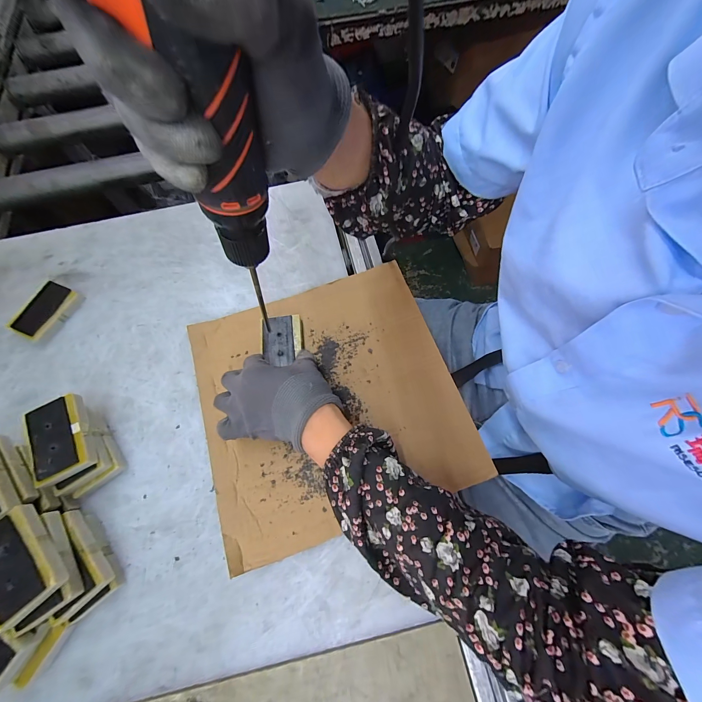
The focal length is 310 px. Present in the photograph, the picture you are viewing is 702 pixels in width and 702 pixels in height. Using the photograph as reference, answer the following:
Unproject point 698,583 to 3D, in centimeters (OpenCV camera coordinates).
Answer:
(16.2, 10.8, 14.4)

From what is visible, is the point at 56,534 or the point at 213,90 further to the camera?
the point at 56,534

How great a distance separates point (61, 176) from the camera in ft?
1.74

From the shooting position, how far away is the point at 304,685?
27.8 cm

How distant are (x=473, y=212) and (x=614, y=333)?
0.19 m

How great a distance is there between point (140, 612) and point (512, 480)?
43.8cm

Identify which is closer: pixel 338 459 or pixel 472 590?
pixel 472 590

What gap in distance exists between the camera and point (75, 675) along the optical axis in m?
0.29

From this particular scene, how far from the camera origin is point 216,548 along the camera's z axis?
12.68 inches

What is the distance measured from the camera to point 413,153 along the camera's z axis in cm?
24.7

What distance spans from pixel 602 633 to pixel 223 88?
0.30 meters

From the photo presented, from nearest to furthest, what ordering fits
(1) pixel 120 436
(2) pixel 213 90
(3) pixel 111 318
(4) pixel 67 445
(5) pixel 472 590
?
(2) pixel 213 90 < (5) pixel 472 590 < (4) pixel 67 445 < (1) pixel 120 436 < (3) pixel 111 318

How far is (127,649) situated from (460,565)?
33.5cm

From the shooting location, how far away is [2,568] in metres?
0.26

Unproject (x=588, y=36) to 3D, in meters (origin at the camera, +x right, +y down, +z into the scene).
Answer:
(0.133, -0.176, 0.173)

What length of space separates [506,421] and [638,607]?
0.23 m

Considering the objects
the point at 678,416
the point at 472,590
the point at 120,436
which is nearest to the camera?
the point at 678,416

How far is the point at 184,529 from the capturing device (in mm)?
329

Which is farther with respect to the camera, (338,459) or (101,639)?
(101,639)

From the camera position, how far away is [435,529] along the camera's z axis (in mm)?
214

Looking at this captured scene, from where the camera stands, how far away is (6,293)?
1.427 ft

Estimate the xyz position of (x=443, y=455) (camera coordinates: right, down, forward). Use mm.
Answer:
(102, 115, 339)

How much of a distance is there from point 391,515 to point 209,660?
244 mm
